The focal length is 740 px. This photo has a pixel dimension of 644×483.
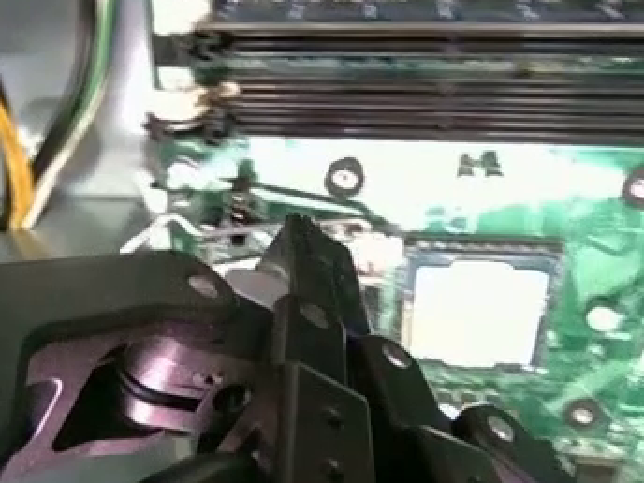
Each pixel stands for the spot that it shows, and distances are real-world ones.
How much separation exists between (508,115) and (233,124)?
0.066 metres

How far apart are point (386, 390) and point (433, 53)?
0.305 feet

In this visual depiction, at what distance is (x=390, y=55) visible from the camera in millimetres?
182

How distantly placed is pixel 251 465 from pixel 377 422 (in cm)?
2.9

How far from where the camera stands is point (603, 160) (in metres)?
0.194

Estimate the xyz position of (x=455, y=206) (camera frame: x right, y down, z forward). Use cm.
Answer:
(3.5, -0.9, 20.2)

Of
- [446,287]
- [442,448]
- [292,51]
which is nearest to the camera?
[442,448]

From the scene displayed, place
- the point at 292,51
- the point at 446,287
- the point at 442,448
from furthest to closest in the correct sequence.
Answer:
the point at 446,287, the point at 292,51, the point at 442,448

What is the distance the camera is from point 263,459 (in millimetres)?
87

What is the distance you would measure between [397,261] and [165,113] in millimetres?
75

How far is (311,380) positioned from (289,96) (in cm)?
10.4

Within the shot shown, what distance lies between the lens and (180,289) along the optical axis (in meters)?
0.110

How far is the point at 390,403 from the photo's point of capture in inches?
4.48

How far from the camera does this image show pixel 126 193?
216 mm

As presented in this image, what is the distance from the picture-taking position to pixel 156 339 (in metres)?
0.107

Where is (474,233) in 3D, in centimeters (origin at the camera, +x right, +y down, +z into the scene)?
(4.1, -0.2, 20.5)

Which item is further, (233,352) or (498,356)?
(498,356)

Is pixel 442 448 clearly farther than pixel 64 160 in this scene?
No

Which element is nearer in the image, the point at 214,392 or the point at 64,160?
the point at 214,392

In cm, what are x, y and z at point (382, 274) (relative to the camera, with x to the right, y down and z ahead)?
(1.7, 0.9, 21.1)

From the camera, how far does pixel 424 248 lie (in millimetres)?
206

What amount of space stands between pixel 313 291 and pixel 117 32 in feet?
0.319

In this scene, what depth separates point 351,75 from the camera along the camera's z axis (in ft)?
0.603
